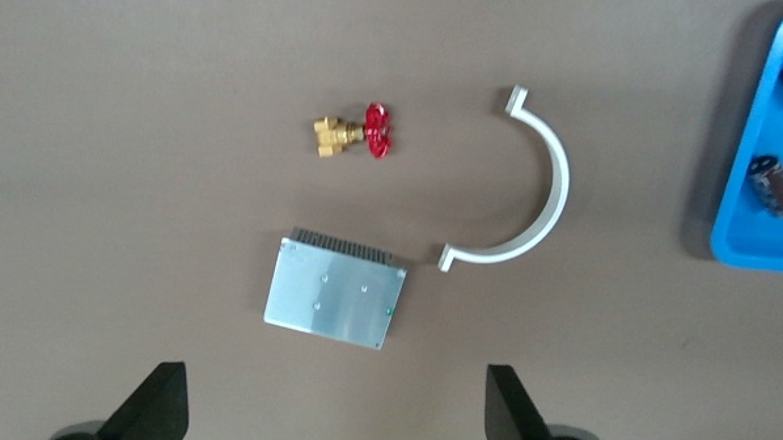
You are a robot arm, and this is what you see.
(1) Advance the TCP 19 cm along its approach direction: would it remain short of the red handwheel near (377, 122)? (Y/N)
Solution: Y
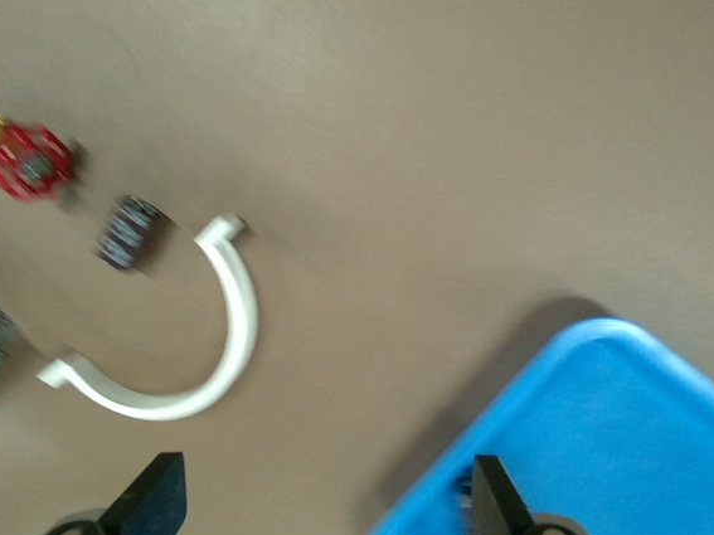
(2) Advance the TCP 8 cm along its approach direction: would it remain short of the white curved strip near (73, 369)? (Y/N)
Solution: Y
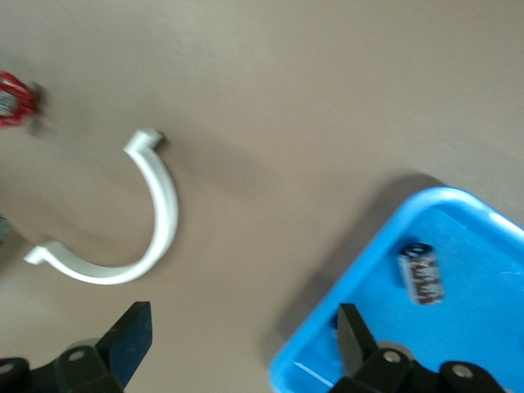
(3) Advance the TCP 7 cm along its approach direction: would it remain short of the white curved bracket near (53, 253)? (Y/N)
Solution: Y
